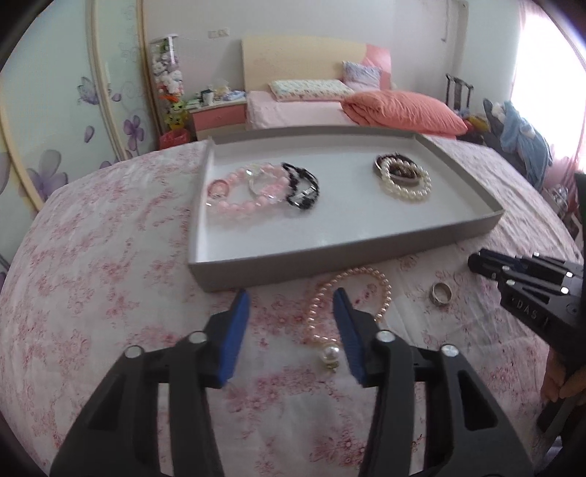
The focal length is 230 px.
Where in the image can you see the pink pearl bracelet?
(352,293)

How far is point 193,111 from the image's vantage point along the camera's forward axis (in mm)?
1476

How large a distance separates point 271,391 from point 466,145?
0.625 metres

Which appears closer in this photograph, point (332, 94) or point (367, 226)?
point (367, 226)

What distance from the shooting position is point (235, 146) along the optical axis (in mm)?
273

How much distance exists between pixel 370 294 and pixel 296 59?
7.123 ft

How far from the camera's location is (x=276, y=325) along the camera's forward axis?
13.8 cm

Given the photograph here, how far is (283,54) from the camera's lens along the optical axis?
4.947ft

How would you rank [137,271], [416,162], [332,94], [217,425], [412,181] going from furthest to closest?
[332,94]
[416,162]
[412,181]
[137,271]
[217,425]

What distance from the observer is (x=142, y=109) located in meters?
1.329

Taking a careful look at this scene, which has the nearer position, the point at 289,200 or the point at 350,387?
the point at 350,387

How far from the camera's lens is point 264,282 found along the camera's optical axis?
0.153 metres

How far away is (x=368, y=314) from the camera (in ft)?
0.302

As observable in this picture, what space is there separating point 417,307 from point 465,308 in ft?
0.165

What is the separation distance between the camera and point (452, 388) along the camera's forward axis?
0.045 metres

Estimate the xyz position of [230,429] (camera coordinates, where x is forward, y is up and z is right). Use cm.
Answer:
(9.0, -10.8, -3.5)

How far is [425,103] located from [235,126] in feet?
4.720

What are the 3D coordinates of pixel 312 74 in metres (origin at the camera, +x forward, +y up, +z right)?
(1.691, 1.520, 0.186)
